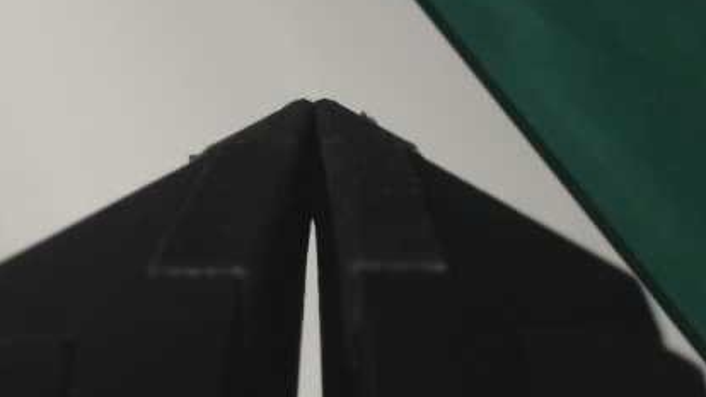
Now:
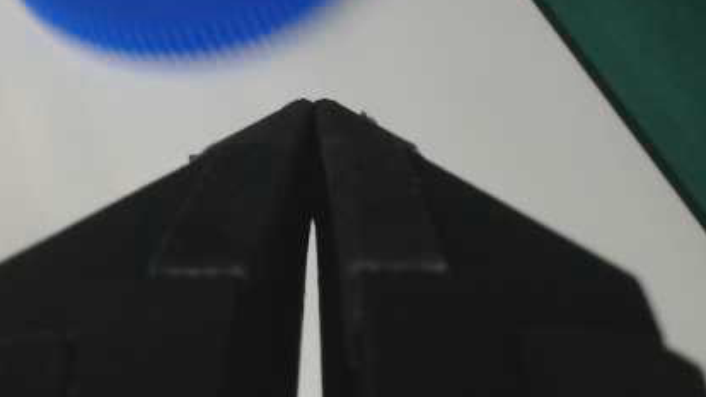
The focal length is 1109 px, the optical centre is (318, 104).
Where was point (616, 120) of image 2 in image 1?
[544, 167]
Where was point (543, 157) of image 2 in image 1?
hidden
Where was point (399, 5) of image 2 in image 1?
[335, 68]
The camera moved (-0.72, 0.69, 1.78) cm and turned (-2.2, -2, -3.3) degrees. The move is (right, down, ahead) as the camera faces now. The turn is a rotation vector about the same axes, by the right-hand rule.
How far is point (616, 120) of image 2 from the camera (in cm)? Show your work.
Same point in image 1: (544, 167)
Lens distortion: small
Corrected for the turn = (544, 167) rotated by (2.2, 2, 3.3) degrees = (581, 139)
Shift in x = 581 - 616 = -35 px
Pixels from centre = 581 - 318 = 263 px
Depth = (focal length * move right - pixels from centre * move ahead) / shift = (1109 * (-0.72) - 263 * 1.78) / (-35) = (-798.48 - 468.14) / (-35) = -1266.62 / (-35) = 36.2 cm
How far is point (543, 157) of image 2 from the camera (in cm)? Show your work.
Same point in image 1: hidden, so can't triangulate
Depth by eye ~ 36.0 cm
